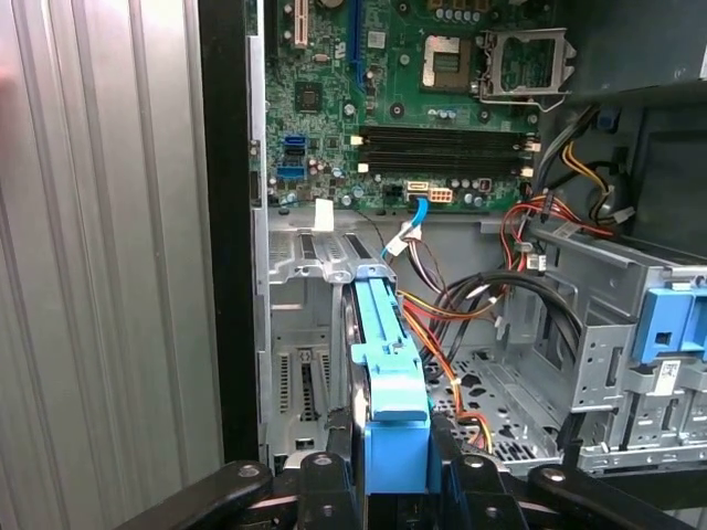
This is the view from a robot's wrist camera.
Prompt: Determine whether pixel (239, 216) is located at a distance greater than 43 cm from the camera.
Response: no

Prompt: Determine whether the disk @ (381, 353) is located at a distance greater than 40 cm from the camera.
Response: no

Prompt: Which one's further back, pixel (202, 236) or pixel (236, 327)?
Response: pixel (202, 236)

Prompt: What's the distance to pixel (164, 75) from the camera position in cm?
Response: 34.0

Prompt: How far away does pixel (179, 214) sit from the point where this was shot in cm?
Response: 37.0

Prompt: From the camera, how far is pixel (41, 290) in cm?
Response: 37.1

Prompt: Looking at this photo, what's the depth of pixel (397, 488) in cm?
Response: 14.3

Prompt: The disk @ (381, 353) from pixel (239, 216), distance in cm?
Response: 9.8

